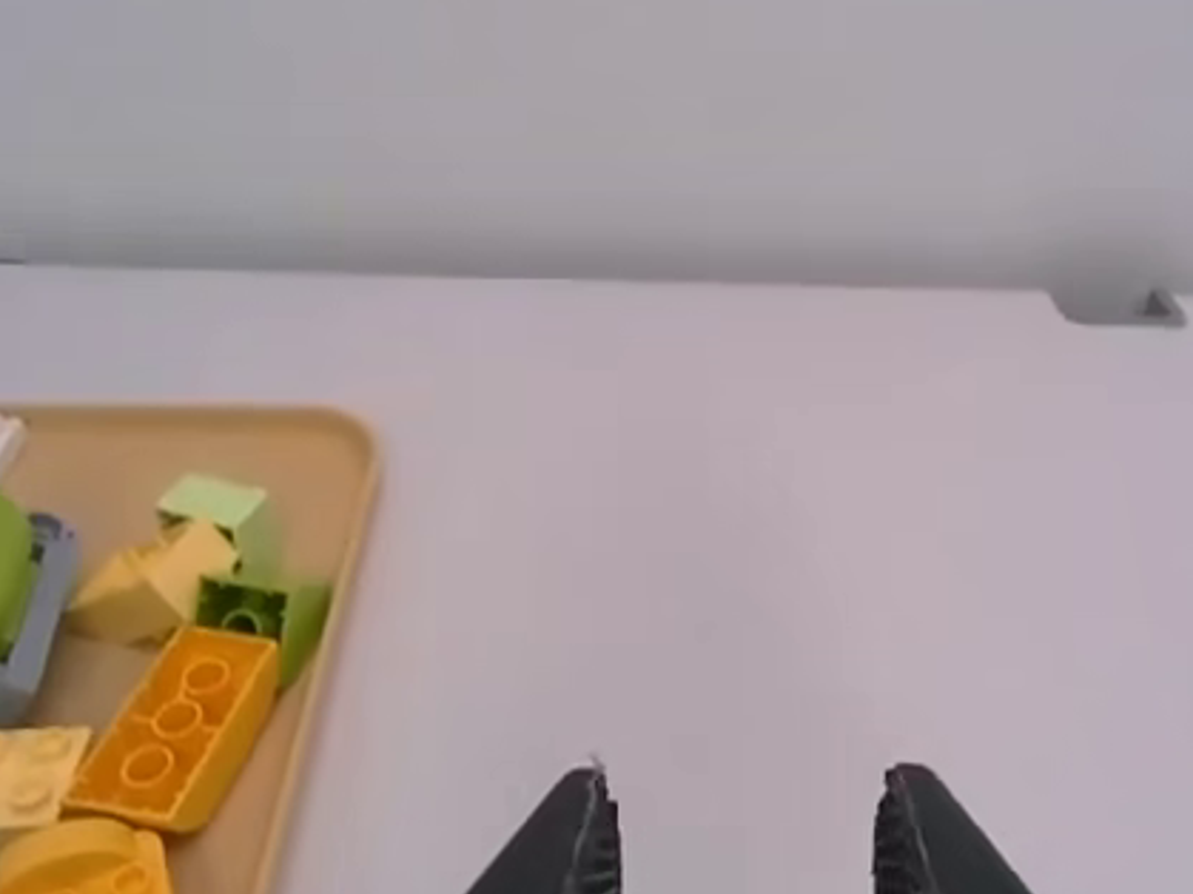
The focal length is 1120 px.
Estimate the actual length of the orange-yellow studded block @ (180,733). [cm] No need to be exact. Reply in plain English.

Roughly 6 centimeters.

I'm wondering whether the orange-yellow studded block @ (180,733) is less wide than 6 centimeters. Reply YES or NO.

YES

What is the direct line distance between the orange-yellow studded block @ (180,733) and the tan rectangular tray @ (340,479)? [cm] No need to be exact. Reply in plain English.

Approximately 13 centimeters.

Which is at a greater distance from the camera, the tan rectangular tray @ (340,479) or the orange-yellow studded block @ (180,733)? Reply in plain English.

Looks like the tan rectangular tray.

